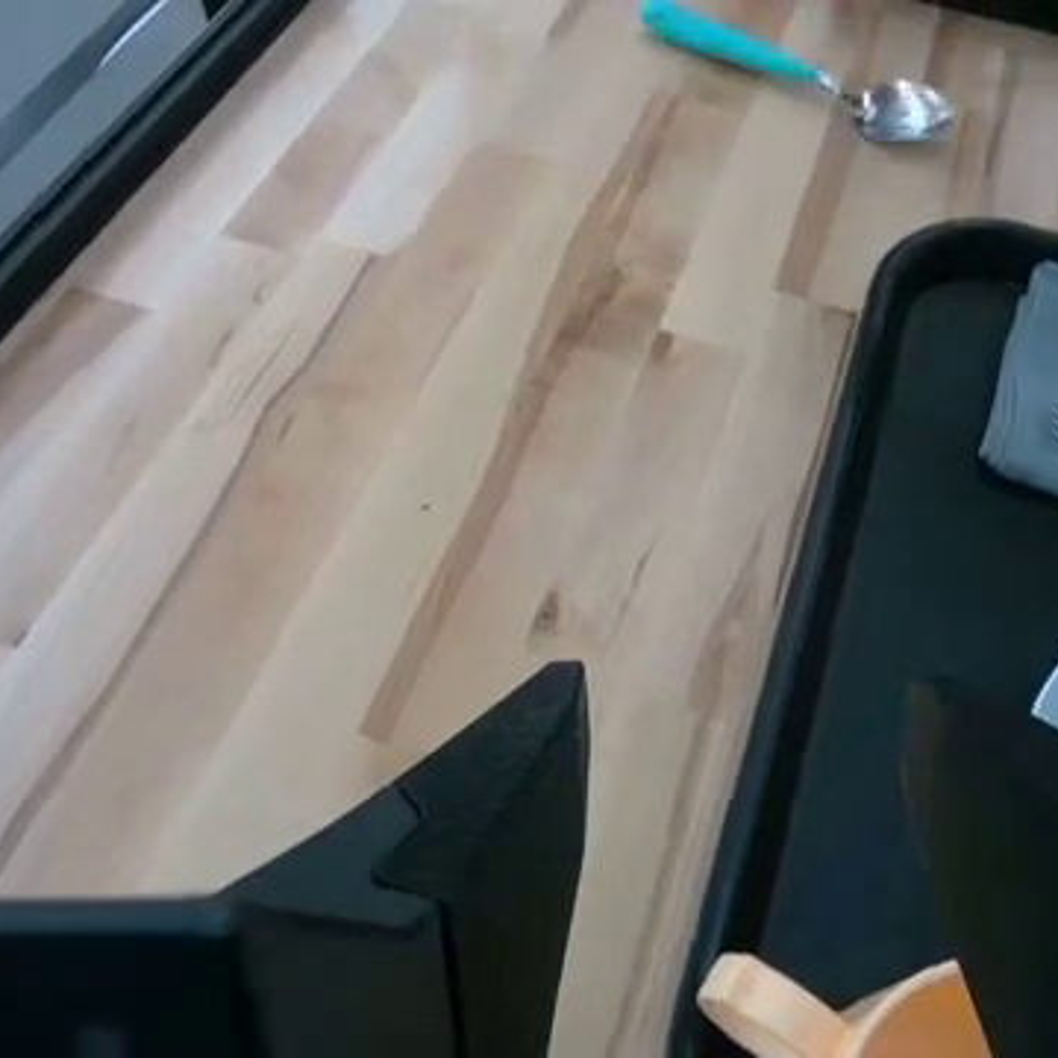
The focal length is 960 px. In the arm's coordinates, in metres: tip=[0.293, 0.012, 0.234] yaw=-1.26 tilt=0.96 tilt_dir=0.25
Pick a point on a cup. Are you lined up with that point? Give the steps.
Cup: at (918, 1018)
Where the gripper would land if it went straight down: (632, 1017)
Offset right in the picture ≈ 0.063 m
Offset up in the picture ≈ -0.012 m
Picture right, in the arm's axes = (cos(yaw), sin(yaw)) = (cos(-1.26), sin(-1.26)) = (0.306, -0.952)
Picture up, in the arm's axes = (-sin(yaw), cos(yaw)) = (0.952, 0.306)
Move = offset right × picture right + offset up × picture up = 0.063 × (0.306, -0.952) + (-0.012) × (0.952, 0.306) = (0.008, -0.064) m
Goal = tip + move = (0.293, 0.012) + (0.008, -0.064) = (0.301, -0.052) m
Distance to move = √(0.008² + (-0.064)²) = 0.064 m
Lined up (within 0.02 m)? 0.064 ≥ 0.02, so no
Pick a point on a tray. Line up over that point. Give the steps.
Tray: at (956, 577)
Where the gripper would land if it went straight down: (632, 1017)
Offset right in the picture ≈ 0.131 m
Offset up in the picture ≈ 0.165 m
Picture right, in the arm's axes = (cos(yaw), sin(yaw)) = (cos(-1.26), sin(-1.26)) = (0.306, -0.952)
Picture up, in the arm's axes = (-sin(yaw), cos(yaw)) = (0.952, 0.306)
Move = offset right × picture right + offset up × picture up = 0.131 × (0.306, -0.952) + 0.165 × (0.952, 0.306) = (0.197, -0.074) m
Goal = tip + move = (0.293, 0.012) + (0.197, -0.074) = (0.490, -0.062) m
Distance to move = √(0.197² + (-0.074)²) = 0.210 m
Already lined up (within 0.02 m)? 0.210 ≥ 0.02, so no
